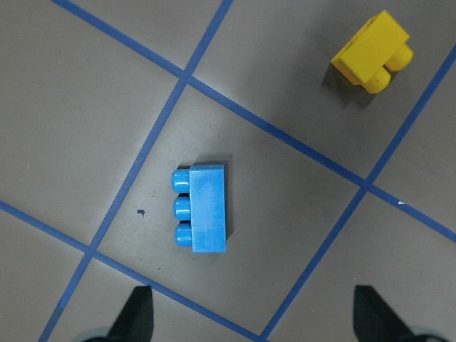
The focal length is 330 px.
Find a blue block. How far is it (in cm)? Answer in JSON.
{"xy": [200, 206], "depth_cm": 35.6}
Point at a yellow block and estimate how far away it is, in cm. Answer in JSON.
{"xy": [379, 45], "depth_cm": 32.4}
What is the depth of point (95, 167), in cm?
37.8
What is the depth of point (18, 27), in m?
0.349
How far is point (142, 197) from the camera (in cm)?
38.5
